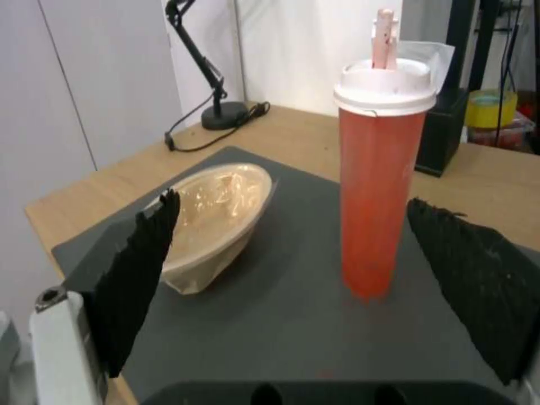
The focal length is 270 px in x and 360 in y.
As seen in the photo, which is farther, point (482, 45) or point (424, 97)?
point (482, 45)

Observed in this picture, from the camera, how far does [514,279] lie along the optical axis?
0.236 feet

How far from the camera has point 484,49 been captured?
101.5 cm

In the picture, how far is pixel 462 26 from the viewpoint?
2.017ft

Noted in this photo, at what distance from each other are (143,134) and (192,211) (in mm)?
857

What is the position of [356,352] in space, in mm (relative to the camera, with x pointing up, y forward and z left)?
(-115, 275, -87)

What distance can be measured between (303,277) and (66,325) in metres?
0.310

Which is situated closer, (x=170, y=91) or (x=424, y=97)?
(x=424, y=97)

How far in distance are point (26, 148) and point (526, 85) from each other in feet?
9.935

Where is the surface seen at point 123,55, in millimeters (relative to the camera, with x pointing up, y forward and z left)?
(411, 1019, 550)

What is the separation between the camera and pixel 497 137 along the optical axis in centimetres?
69.4

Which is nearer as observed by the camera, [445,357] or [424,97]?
[424,97]

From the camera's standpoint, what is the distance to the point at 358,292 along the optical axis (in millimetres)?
318

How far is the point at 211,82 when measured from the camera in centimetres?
81.1

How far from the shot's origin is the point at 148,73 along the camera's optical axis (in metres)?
1.103

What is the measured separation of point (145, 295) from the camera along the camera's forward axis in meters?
0.092

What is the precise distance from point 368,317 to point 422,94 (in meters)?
0.181
